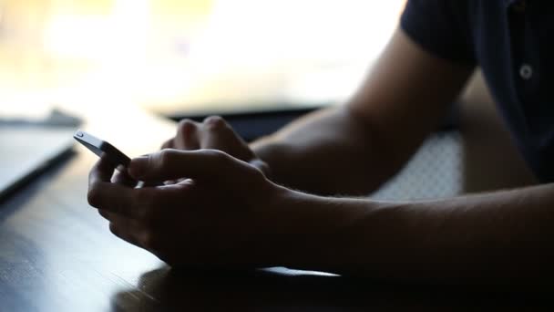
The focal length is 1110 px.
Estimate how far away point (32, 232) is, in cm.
100.8
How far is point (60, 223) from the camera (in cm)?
103.6
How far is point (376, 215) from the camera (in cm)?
92.3
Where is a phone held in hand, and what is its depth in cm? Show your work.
Pixel: (103, 150)
Opposite edges: (75, 132), (128, 165)
Size in pixels = sqrt((128 - 75)^2 + (165 - 132)^2) = 62 px
True size ≈ 5.2 cm
Distance = focal length * true size / size in pixels = 1110 * 5.2 / 62 = 93.1 cm
